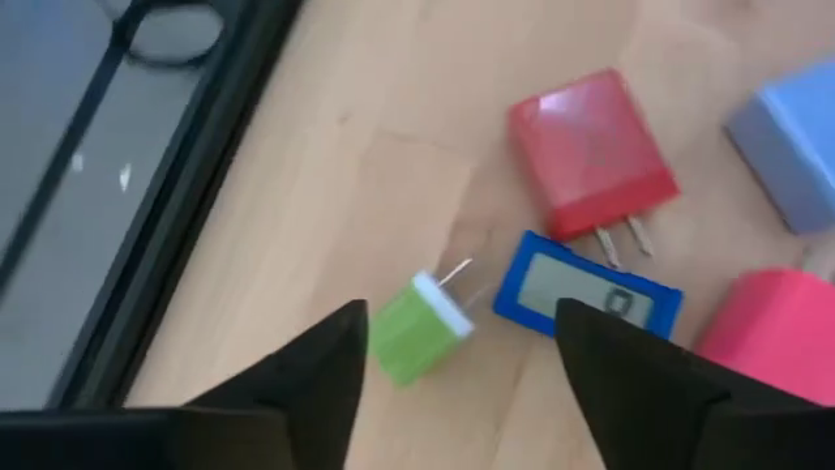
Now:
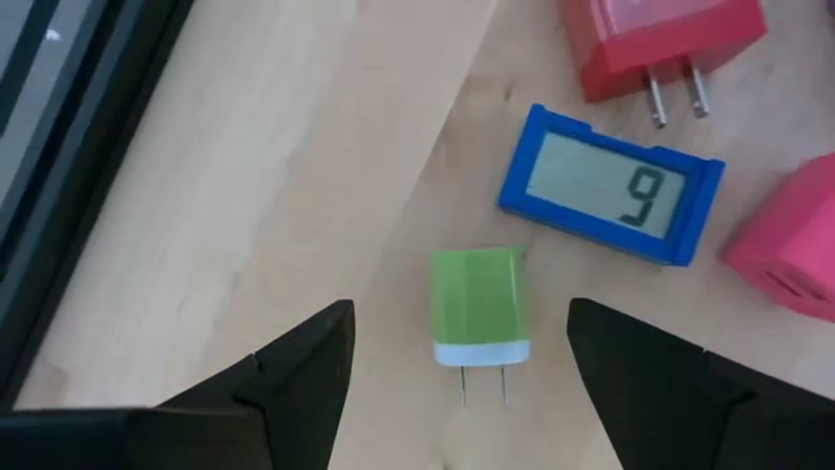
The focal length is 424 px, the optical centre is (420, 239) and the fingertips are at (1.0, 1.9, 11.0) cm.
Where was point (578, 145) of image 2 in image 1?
[562, 265]
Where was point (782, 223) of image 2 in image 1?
[733, 332]
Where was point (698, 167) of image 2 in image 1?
[661, 293]
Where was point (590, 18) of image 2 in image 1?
[542, 188]
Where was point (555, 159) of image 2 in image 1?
[542, 277]
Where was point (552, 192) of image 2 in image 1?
[540, 305]
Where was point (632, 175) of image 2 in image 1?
[607, 295]
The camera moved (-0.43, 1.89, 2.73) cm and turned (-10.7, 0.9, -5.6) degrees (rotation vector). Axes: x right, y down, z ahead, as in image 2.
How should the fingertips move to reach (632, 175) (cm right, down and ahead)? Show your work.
Same point in image 1: (607, 295)
Lens distortion: small
Corrected for the turn = (607, 295) rotated by (10.7, -0.9, 5.6) degrees = (595, 233)
Disparity in y = 233 - 175 = 58 px
Pixels from centre = 233 - 239 = -6 px
Depth = (focal length * move down - pixels from centre * move ahead) / disparity = (424 * 1.89 - (-6) * 2.73) / 58 = (801.36 - (-16.38)) / 58 = 817.74 / 58 = 14.1 cm
Right of the camera = (x - centre x) * depth / focal length = (632 - 420) * 14.1 / 424 = 7.0 cm
Down from the camera = (y - centre y) * depth / focal length = (175 - 239) * 14.1 / 424 = -2.1 cm
Offset = (right, down, depth) - fingertips = (7.0, -2.1, 14.1) - (1.0, 1.9, 11.0) = (6.0, -4.0, 3.1) cm
If I closed now, would that point be between the fingertips? no
